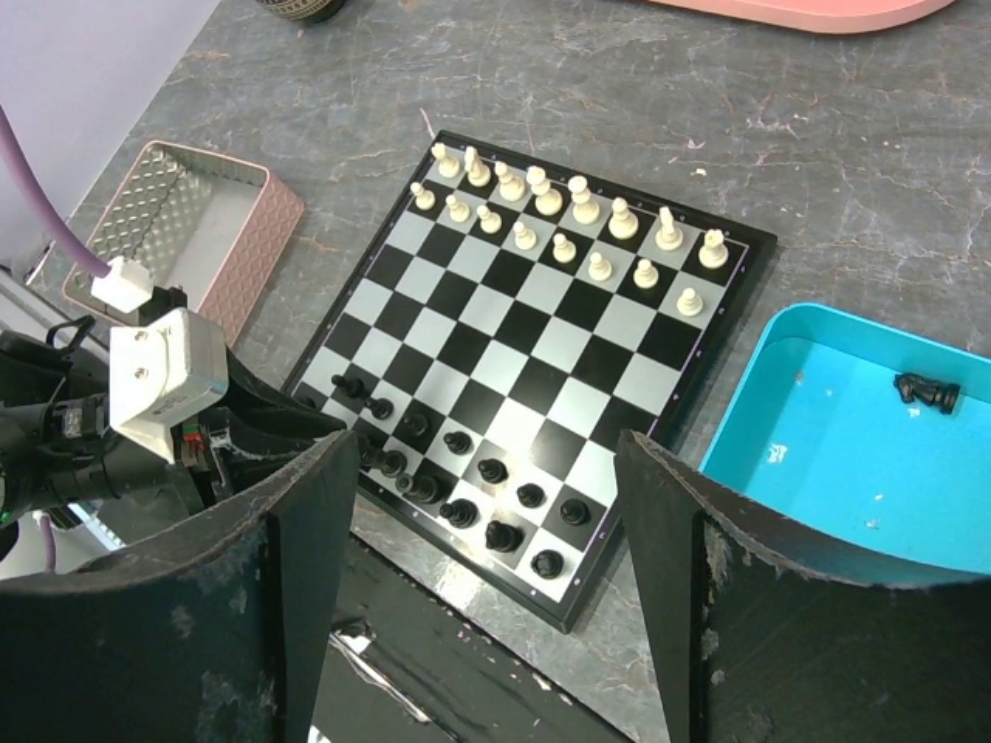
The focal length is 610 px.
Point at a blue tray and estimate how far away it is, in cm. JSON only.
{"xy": [816, 440], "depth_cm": 35.6}
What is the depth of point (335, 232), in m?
0.53
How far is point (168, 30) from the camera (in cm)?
70.9
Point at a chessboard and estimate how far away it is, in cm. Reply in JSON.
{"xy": [490, 349], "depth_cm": 42.6}
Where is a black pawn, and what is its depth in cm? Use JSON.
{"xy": [576, 514], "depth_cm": 37.2}
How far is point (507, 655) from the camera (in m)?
0.38
